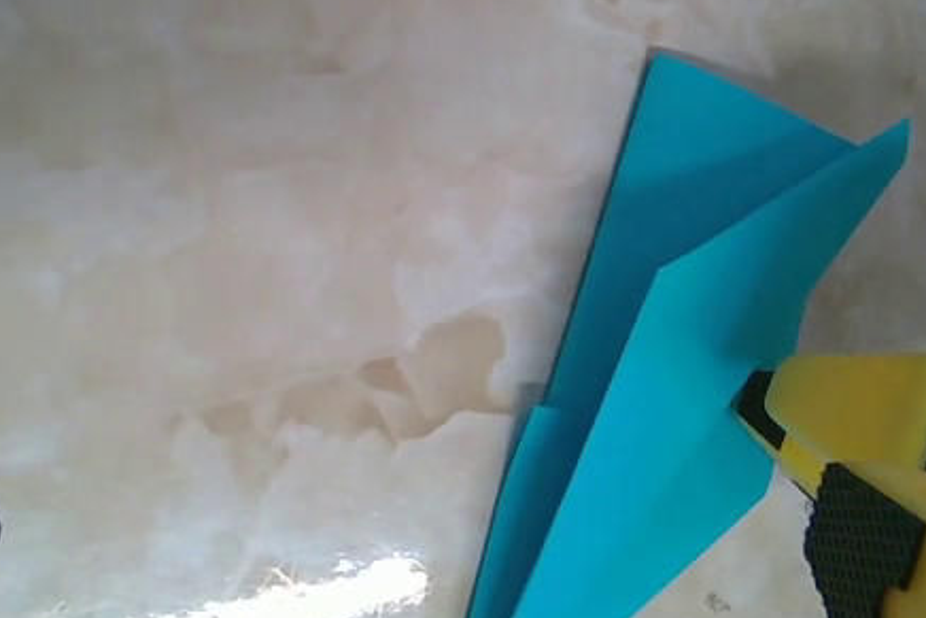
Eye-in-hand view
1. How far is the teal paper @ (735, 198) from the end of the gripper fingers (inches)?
6.8 inches
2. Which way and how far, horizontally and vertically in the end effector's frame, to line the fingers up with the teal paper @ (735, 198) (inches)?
right 3.7 inches; down 1.3 inches
